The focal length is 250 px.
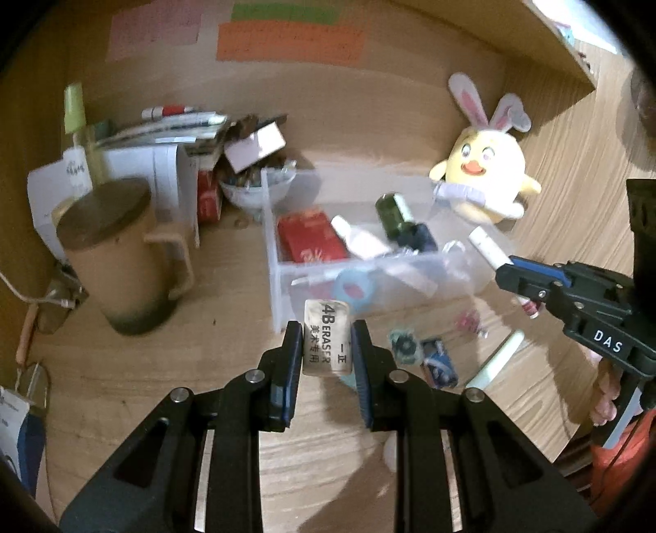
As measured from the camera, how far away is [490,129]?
0.321 metres

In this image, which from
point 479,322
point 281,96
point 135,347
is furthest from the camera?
point 281,96

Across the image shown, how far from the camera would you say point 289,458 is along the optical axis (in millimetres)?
132

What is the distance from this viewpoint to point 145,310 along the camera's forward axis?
0.548ft

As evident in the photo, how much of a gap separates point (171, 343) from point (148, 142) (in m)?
0.189

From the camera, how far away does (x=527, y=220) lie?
36.7 cm

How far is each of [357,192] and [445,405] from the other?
0.283 meters

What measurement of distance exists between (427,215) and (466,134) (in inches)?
7.01

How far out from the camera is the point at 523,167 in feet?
1.009

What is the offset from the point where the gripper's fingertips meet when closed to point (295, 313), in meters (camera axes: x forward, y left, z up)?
(0.067, 0.026, -0.004)

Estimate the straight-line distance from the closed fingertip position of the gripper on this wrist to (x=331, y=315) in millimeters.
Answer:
8

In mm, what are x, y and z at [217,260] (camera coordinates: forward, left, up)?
(261, 123, 4)

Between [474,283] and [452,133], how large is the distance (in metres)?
0.326

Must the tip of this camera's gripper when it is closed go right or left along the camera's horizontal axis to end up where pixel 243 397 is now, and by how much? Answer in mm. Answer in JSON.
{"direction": "left", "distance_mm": 25}

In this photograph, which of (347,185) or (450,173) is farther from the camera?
(450,173)

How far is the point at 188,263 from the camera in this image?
0.546 feet

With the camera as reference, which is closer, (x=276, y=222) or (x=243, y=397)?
(x=243, y=397)

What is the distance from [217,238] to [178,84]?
0.234 m

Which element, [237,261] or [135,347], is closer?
[135,347]

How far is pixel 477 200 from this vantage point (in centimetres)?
33.1

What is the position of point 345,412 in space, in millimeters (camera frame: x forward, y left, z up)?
(163, -13, -109)

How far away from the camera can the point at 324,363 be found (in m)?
0.117

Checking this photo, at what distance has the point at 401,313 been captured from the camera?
241 millimetres

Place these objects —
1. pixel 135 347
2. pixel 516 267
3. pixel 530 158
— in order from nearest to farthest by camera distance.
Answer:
1. pixel 516 267
2. pixel 135 347
3. pixel 530 158

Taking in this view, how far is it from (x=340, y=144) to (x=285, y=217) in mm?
183

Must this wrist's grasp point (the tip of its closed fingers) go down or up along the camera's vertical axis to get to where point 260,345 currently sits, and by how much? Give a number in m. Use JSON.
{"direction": "down", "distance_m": 0.032}

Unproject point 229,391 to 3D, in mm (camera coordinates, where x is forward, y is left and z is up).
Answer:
(66, 30, -39)
